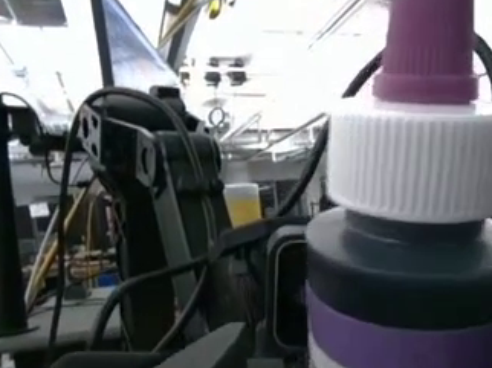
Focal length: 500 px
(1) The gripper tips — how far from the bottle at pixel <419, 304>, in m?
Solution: Close to 0.044 meters.
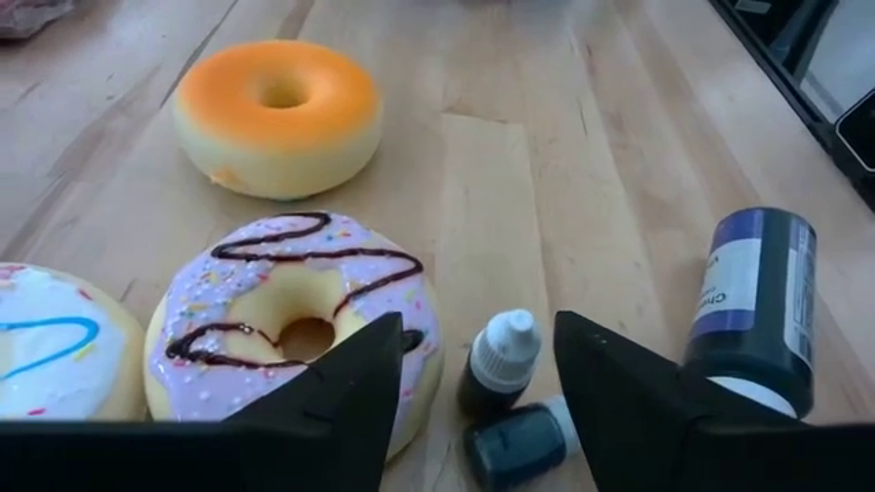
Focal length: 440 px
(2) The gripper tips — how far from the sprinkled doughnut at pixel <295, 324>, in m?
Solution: Close to 0.062 meters.
